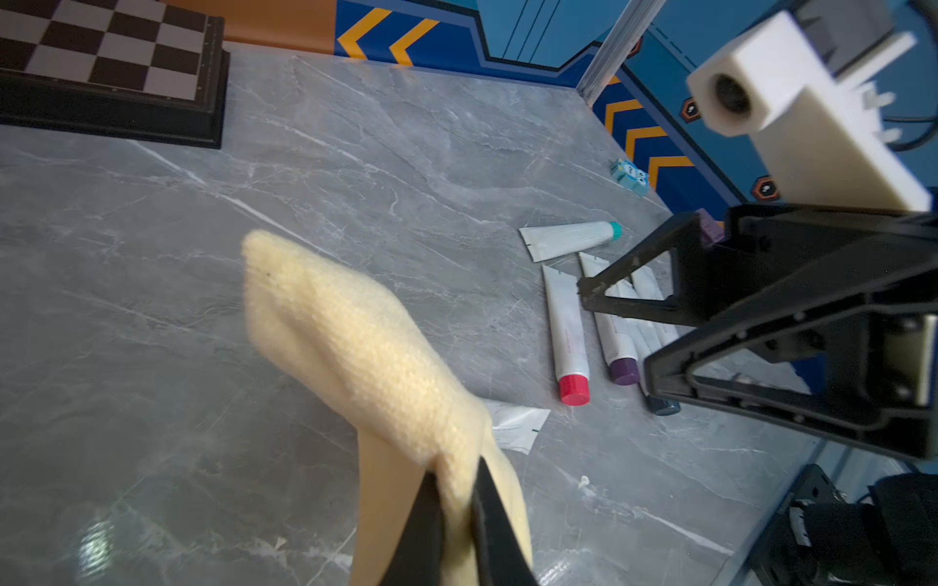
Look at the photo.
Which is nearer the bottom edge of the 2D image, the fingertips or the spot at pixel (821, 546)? The spot at pixel (821, 546).
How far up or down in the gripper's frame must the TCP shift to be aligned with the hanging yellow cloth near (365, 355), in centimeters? 3.3cm up.
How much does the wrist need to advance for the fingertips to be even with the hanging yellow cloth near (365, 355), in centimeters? 0.9cm.
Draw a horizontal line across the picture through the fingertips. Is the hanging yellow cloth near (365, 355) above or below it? Above.
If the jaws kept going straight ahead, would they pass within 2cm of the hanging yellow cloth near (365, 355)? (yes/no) No.
